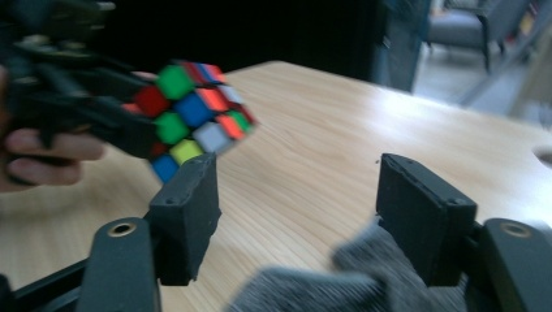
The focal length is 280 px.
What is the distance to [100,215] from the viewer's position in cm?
26.0

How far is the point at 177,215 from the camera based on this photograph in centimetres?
6.7

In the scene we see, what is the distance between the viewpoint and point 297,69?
63.8 centimetres

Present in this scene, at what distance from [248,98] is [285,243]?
0.327 meters

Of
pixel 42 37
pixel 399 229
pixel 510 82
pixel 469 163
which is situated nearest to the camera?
pixel 399 229

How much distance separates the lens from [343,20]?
1325mm

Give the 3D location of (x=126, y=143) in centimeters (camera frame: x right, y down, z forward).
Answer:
(-8.5, -0.7, 16.2)

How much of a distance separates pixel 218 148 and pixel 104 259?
113 millimetres

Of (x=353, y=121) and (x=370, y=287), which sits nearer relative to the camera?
(x=370, y=287)

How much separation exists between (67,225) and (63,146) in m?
0.087

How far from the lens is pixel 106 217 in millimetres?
256

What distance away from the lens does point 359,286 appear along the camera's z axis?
17.1 cm

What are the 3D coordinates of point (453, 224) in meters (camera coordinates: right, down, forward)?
(0.043, 0.016, 0.067)

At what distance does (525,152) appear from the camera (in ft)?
1.066

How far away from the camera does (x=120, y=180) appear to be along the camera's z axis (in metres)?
0.305

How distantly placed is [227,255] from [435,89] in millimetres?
2504

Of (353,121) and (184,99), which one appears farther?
(353,121)
